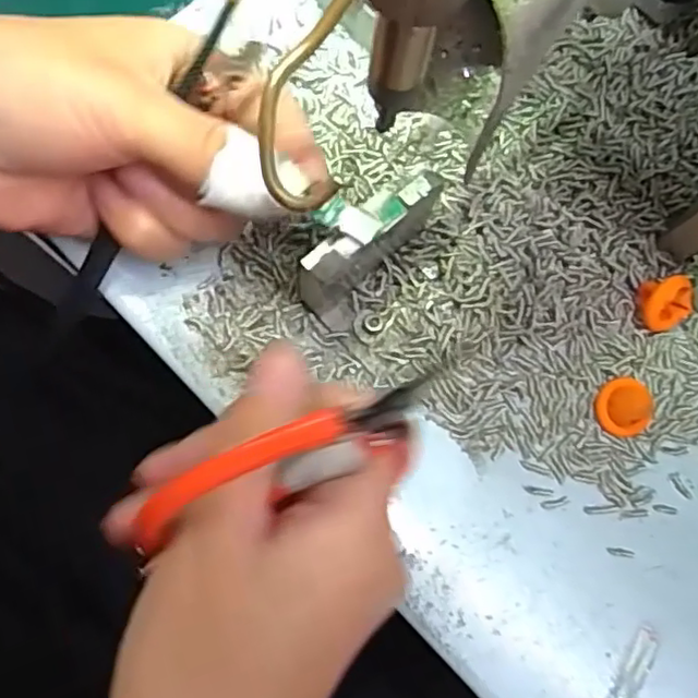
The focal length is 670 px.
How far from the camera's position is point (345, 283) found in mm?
229

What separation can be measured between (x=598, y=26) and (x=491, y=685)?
0.245m

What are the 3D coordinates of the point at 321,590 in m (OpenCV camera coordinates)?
(-0.006, 0.056, 0.155)

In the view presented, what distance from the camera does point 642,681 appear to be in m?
0.212

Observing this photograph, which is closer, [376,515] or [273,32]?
[376,515]

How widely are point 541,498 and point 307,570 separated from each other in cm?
10.1

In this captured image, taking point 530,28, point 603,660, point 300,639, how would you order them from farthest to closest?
point 603,660
point 300,639
point 530,28

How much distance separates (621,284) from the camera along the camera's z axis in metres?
0.240

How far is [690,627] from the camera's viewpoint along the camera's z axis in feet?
0.715

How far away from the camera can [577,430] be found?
22.9cm

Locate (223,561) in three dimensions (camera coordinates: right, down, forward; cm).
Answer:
(-3.0, 5.1, 16.0)

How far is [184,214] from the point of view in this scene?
7.98 inches

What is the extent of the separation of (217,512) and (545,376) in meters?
0.125

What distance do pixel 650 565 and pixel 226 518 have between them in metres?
0.146

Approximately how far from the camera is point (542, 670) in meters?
0.211

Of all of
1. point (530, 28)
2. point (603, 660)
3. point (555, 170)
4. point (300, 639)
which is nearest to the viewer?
point (530, 28)

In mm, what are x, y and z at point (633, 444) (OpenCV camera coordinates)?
(98, 33, 230)

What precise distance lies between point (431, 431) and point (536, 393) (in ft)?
0.129

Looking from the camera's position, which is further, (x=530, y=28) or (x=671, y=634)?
(x=671, y=634)

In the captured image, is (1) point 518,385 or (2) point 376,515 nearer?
(2) point 376,515

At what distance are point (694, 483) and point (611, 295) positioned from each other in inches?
2.78

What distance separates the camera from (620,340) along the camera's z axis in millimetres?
237

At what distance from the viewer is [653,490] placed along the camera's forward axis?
0.227m
